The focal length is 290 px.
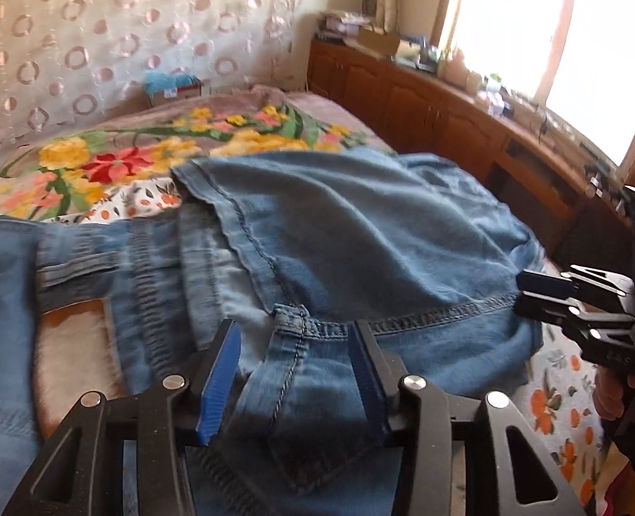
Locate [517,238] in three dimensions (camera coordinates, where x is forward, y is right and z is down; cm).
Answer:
(28.6, 24.0, -2.3)

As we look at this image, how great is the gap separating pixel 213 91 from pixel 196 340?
6.211 ft

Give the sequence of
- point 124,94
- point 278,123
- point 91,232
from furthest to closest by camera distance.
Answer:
1. point 124,94
2. point 278,123
3. point 91,232

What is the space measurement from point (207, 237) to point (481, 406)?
149 mm

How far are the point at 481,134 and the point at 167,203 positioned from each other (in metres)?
1.291

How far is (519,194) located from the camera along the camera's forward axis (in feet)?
4.010

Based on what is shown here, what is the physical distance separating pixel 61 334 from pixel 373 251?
0.178m

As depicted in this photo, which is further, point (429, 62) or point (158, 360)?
point (429, 62)

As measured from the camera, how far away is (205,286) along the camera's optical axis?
0.438 ft

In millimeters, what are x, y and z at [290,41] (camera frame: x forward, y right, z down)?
(1561, -149, -1464)

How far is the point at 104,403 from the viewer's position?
5.7 centimetres

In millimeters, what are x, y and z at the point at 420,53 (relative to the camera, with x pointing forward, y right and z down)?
(1357, 655, -1224)

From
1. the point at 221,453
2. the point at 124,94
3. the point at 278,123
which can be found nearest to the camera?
the point at 221,453

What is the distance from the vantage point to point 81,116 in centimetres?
111.1

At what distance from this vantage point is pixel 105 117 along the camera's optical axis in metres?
1.228

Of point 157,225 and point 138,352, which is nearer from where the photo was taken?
point 138,352

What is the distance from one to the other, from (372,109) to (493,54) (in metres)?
0.875

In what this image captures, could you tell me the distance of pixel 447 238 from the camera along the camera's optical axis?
197 millimetres

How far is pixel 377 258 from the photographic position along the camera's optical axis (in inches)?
6.21

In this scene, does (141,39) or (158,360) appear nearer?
(158,360)

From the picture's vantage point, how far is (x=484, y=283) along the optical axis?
0.175m

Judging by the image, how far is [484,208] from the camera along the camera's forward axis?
29.8 centimetres

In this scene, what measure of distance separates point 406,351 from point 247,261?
3.71 inches
